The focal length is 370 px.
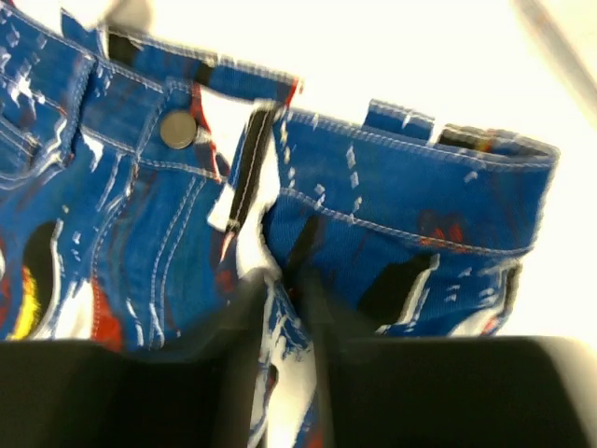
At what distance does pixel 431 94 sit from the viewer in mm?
157

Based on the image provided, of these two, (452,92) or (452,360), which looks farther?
(452,92)

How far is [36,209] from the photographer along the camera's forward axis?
0.585ft

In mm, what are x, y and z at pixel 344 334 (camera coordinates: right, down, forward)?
(10, 23, 80)

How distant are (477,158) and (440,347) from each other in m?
0.129

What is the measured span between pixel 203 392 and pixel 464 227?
0.114 m

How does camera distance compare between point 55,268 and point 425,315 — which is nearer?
point 425,315

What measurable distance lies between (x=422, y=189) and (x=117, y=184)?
0.449 feet

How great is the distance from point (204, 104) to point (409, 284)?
11.7 cm

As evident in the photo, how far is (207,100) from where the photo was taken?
164 mm

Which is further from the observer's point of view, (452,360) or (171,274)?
(171,274)

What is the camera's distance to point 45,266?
0.588 feet

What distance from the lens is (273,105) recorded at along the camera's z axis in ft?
0.523

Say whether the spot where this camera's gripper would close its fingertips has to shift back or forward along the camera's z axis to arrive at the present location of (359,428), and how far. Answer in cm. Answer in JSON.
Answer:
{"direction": "back", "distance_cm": 9.8}

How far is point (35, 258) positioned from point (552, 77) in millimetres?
246

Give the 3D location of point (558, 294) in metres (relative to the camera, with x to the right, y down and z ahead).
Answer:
(0.118, 0.031, 0.167)

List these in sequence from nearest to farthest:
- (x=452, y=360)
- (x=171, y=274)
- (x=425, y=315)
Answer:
(x=452, y=360) → (x=425, y=315) → (x=171, y=274)

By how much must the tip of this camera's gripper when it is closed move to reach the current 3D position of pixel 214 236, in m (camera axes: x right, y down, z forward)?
(-0.032, -0.015, 0.010)

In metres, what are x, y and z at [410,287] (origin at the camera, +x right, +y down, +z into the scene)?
(0.042, 0.023, 0.141)

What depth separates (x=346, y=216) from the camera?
14.6 cm

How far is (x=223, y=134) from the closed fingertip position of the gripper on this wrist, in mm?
67

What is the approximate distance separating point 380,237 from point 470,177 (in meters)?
0.041

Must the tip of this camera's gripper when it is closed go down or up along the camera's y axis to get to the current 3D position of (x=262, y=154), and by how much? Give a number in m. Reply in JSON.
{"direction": "up", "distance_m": 0.050}

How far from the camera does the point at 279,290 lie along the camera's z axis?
14.5 centimetres

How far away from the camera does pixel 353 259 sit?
0.145 m

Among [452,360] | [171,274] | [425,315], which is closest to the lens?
[452,360]

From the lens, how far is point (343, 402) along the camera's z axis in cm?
5.3
